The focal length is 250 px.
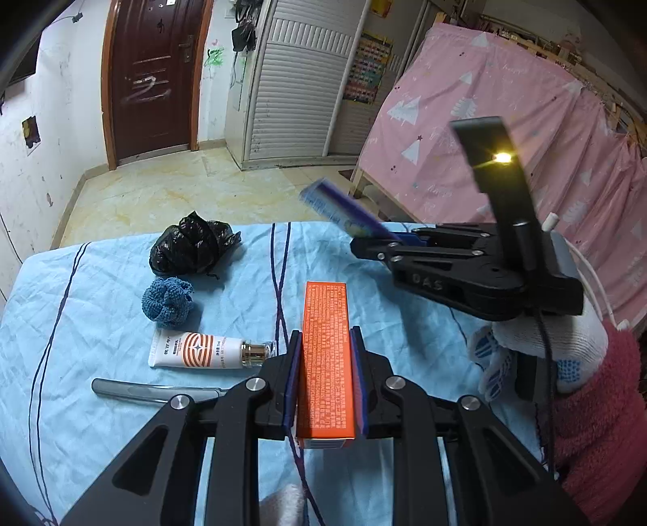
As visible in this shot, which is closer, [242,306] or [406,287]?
[406,287]

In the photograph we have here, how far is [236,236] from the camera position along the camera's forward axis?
20.2 cm

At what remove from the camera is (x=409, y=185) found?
1358 mm

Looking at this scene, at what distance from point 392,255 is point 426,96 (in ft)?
4.947

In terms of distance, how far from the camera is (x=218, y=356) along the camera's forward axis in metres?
0.133

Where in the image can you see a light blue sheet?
(101,316)

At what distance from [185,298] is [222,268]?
2.08 inches

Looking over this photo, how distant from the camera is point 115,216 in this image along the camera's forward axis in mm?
1157

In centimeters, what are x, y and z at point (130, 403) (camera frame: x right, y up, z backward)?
(-12.2, -8.0, -10.4)

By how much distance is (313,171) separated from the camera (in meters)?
1.984

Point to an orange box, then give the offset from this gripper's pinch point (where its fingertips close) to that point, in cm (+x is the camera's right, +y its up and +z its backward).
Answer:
(326, 356), offset (0.1, -0.3, 2.0)

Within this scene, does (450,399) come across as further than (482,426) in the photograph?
Yes

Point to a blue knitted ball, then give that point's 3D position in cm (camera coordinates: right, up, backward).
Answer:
(167, 301), at (-9.9, -1.6, -13.3)

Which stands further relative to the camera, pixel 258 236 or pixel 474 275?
pixel 258 236

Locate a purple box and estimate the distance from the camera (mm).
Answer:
(343, 207), 196 mm

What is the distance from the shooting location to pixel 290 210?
154.7cm

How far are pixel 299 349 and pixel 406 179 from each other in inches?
58.25

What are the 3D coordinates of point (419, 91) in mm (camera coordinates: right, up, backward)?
(568, 1115, -1118)

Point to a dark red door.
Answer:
(152, 77)

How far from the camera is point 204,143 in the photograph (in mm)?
1913

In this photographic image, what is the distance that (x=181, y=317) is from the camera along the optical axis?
14.2 cm

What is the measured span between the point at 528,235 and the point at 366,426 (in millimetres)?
109
